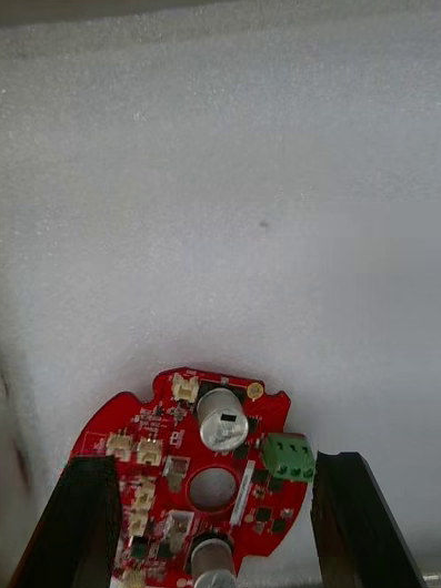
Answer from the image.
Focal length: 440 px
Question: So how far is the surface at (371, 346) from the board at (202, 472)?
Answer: I'd say 7.9 centimetres.

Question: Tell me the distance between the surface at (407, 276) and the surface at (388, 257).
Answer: It comes to 1.0 centimetres.

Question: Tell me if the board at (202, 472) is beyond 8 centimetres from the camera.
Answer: yes

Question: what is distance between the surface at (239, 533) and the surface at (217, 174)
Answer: It's about 13.8 centimetres.

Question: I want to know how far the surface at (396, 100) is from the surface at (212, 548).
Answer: Just about 17.8 centimetres.

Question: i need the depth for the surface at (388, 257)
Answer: It's roughly 16.0 centimetres from the lens.

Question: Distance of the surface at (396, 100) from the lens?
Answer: Close to 14.8 centimetres.

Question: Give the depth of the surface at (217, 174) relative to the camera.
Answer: About 15.3 centimetres from the camera.

